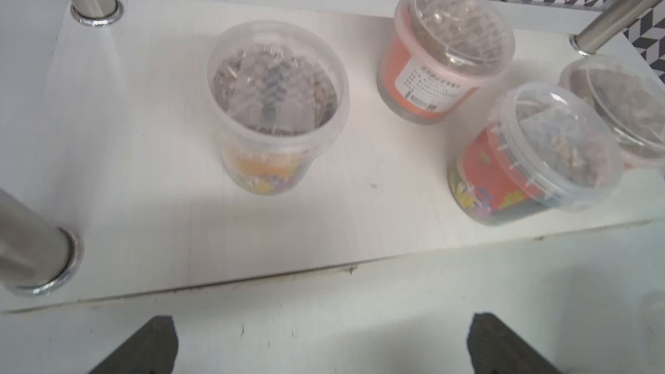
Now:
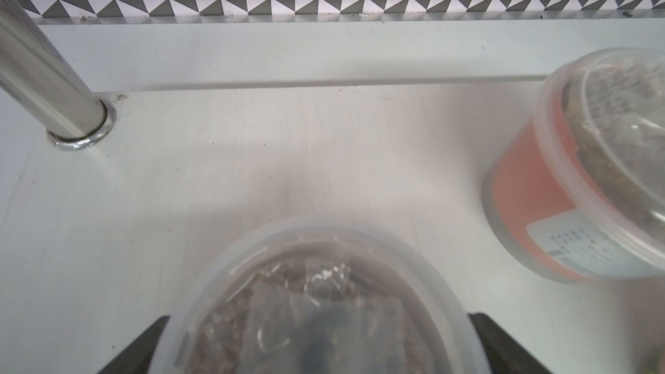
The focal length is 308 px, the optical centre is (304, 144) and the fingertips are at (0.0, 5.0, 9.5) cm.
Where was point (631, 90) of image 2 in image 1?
[442, 2]
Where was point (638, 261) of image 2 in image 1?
[439, 82]
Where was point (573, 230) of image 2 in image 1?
[411, 72]
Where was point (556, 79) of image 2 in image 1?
out of view
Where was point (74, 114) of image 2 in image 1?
out of view
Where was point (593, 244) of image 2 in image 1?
[420, 78]
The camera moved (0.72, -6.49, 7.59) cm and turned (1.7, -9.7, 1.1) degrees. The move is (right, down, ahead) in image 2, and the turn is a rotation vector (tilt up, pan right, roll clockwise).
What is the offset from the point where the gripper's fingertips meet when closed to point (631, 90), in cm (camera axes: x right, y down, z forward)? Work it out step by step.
Match in image 1: (442, 2)
Lens distortion: small
Corrected for the turn = (442, 2) rotated by (-1.7, 9.7, -1.1) degrees = (505, -3)
Parallax in x = 505 - 631 = -126 px
Pixels from centre = 505 - 304 = 201 px
Depth = (focal length · move right - pixels from centre · move ahead) / parallax = (308 · 0.72 - 201 · 7.59) / (-126) = (221.76 - 1525.59) / (-126) = -1303.83 / (-126) = 10.3 cm
Right of the camera = (x - centre x) · depth / focal length = (631 - 304) · 10.3 / 308 = 10.9 cm
Down from the camera = (y - centre y) · depth / focal length = (90 - 144) · 10.3 / 308 = -1.8 cm
From the fingertips = (right, down, depth) - fingertips = (10.9, -1.8, 10.3) - (0.0, 5.0, 9.5) = (10.9, -6.8, 0.8) cm
Between the fingers? no
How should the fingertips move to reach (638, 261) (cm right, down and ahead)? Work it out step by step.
Match in image 1: (439, 82)
Lens distortion: small
Corrected for the turn = (439, 82) rotated by (-1.7, 9.7, -1.1) degrees = (504, 83)
Parallax in y = 83 - 261 = -178 px
Pixels from centre = 83 - 144 = -61 px
Depth = (focal length · move down - pixels from centre · move ahead) / parallax = (308 · (-6.49) - (-61) · 7.59) / (-178) = (-1998.92 - (-462.99)) / (-178) = -1535.93 / (-178) = 8.6 cm
Right of the camera ≈ 9.3 cm
Down from the camera ≈ 3.1 cm
From the fingertips = (right, down, depth) - fingertips = (9.3, 3.1, 8.6) - (0.0, 5.0, 9.5) = (9.3, -1.9, -0.9) cm
Between the fingers? no
